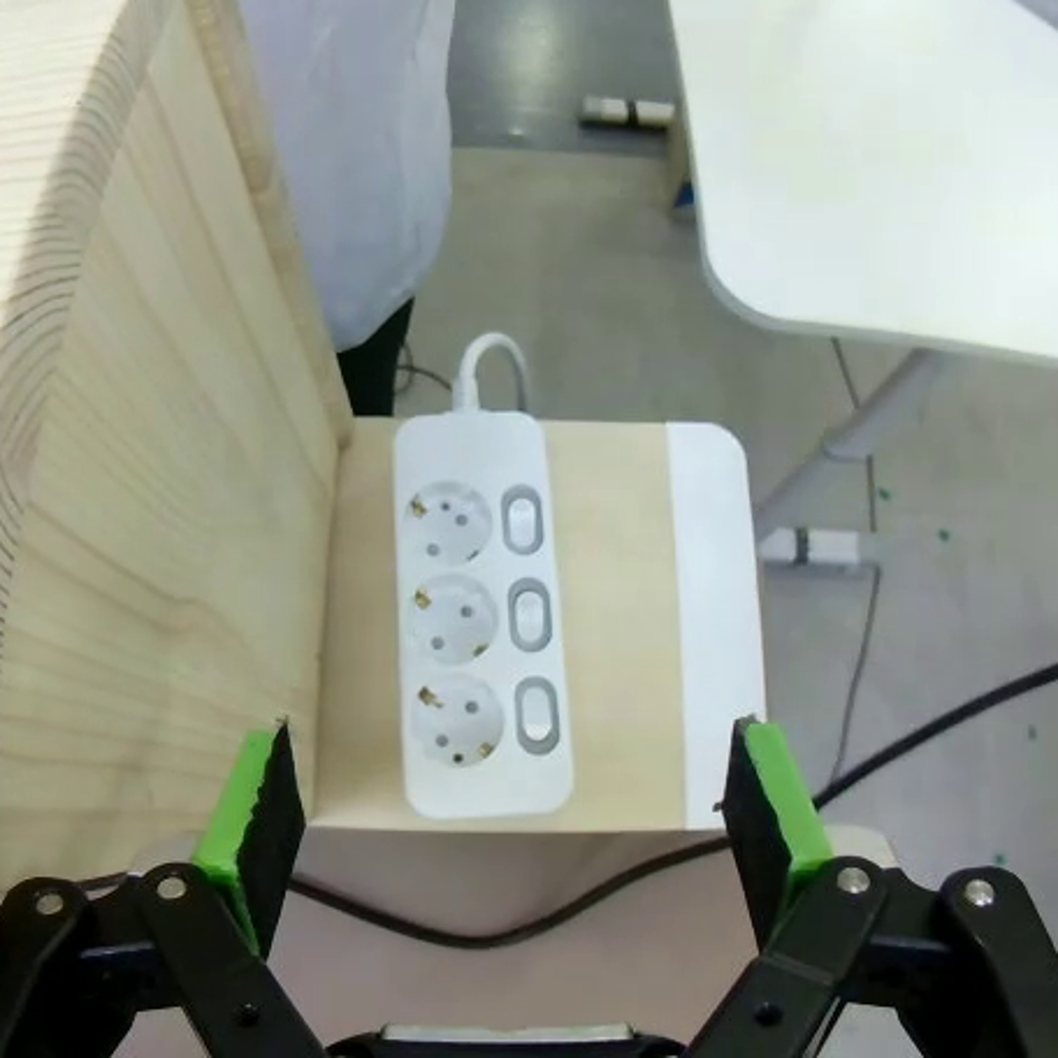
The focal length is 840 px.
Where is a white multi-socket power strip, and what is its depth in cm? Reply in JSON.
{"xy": [486, 720], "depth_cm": 33.4}
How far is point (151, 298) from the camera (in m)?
0.161
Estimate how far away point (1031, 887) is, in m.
1.189
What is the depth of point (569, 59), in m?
1.758
